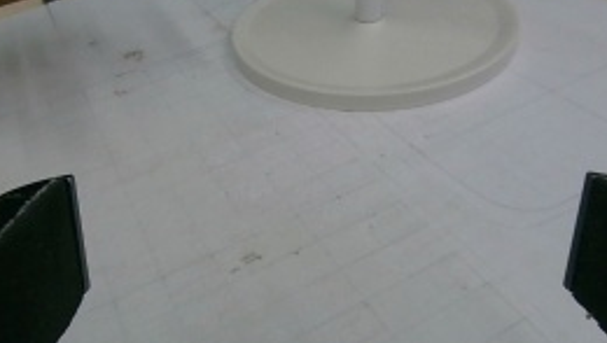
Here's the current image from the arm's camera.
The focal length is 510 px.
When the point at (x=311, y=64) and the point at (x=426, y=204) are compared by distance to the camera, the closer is the point at (x=426, y=204).
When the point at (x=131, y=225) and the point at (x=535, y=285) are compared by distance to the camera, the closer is the point at (x=535, y=285).
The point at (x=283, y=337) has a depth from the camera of 0.20m.
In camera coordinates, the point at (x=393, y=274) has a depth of 0.22m.
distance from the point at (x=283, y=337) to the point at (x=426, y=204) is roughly 0.10m
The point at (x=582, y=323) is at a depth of 0.20m.
